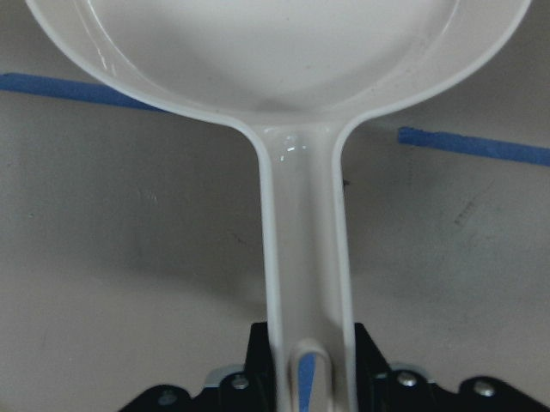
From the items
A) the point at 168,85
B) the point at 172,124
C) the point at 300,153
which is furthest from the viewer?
the point at 172,124

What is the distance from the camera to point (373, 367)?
4.84 inches

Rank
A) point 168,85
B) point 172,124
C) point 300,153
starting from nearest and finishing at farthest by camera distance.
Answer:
point 300,153, point 168,85, point 172,124

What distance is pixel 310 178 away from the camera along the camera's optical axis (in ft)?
0.488

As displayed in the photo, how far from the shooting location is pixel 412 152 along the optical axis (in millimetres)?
221

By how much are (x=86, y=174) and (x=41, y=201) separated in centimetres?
2.9

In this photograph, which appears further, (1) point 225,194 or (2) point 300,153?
(1) point 225,194

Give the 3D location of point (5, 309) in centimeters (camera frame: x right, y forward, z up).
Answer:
(-15.4, 22.5, -5.8)

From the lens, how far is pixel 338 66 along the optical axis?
20.5 centimetres

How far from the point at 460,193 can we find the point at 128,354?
0.693 ft

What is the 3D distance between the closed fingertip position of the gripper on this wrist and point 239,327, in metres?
0.079

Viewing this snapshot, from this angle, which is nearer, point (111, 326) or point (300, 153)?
point (300, 153)

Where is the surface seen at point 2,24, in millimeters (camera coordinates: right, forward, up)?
(-143, 206, 95)

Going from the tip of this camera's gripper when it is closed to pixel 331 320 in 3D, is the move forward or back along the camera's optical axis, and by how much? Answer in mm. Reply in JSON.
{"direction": "back", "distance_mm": 22}

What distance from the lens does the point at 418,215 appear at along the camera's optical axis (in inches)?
8.89

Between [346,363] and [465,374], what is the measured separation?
0.149m

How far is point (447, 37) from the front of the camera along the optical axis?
186 millimetres

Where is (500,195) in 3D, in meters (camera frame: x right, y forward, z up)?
(0.127, 0.226, 0.007)

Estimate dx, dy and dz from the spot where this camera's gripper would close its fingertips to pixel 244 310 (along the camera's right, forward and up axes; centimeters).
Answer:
(-3.1, 6.9, -0.2)

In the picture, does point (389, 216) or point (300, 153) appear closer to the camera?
point (300, 153)

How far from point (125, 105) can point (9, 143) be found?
6.6cm

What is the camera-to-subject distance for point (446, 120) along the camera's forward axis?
0.220 m

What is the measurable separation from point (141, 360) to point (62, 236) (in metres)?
0.084

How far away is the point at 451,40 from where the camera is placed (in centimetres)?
18.3

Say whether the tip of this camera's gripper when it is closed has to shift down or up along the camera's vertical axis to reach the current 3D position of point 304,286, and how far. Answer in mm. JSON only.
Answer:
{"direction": "up", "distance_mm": 29}

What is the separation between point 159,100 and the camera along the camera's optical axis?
168mm

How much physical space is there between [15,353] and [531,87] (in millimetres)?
328
